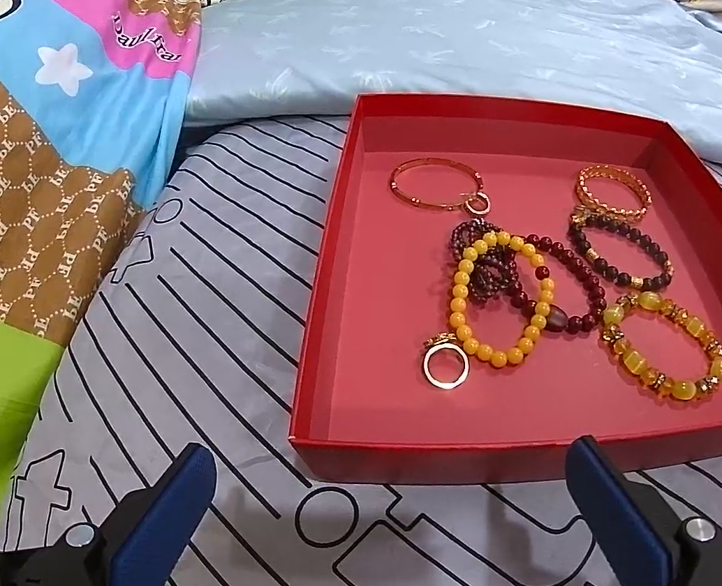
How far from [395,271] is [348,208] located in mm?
45

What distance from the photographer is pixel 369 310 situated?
0.710ft

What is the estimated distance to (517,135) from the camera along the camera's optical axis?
0.934ft

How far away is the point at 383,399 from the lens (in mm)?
185

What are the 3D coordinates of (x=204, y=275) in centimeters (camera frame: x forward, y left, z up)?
(24.4, 9.3, 1.1)

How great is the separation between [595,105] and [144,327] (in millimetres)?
365

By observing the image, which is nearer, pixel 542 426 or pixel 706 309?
pixel 542 426

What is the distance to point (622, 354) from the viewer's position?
0.181m

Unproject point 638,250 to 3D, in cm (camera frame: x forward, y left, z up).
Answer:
(23.0, -17.4, 3.0)

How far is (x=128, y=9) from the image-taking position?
0.392 meters

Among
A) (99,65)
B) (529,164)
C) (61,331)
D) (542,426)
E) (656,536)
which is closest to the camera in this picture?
(656,536)

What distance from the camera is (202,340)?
0.214 meters

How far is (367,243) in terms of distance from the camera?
0.812 feet

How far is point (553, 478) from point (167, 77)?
45.6cm

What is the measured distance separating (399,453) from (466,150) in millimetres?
242

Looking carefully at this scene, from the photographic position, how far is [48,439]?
0.589ft

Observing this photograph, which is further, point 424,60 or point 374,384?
point 424,60
